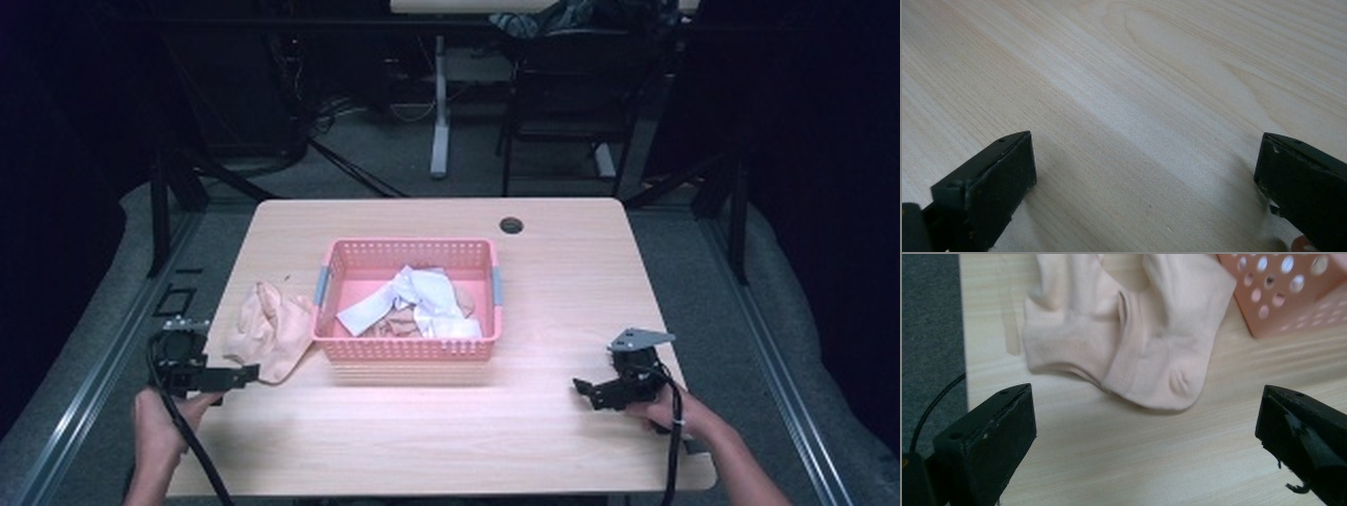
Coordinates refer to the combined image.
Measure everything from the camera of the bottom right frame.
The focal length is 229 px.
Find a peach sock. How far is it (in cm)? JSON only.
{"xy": [1128, 333], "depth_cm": 15.7}
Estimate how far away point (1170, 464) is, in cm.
15.7
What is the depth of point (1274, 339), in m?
0.197
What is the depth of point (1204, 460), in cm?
16.1
